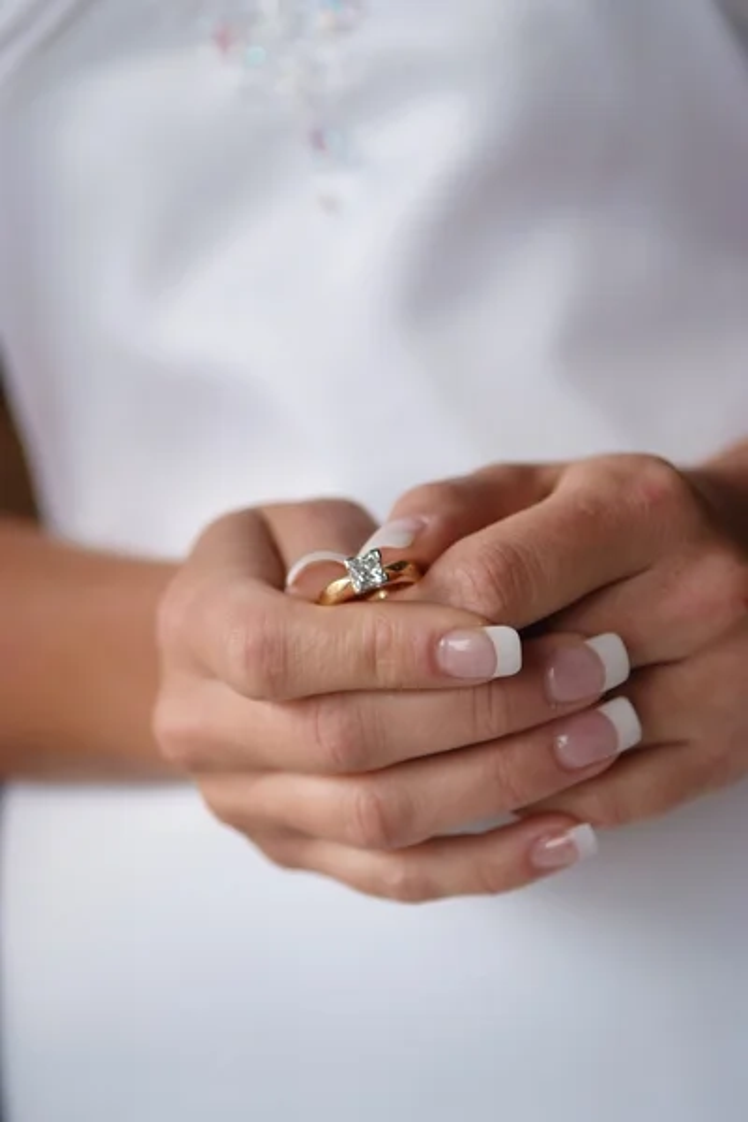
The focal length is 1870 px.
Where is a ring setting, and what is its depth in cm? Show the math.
Pixel: (369, 578)
Edges: (320, 595), (417, 565)
Span in the image = sqrt((417 - 320)^2 + (595 - 565)^2) = 102 px
True span ≈ 1.8 cm
Depth = focal length * true span / span in the image = 1870 * 1.8 / 102 = 33.0 cm
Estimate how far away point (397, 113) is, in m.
0.417
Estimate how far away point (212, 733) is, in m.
0.359
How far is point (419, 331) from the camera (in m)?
0.414
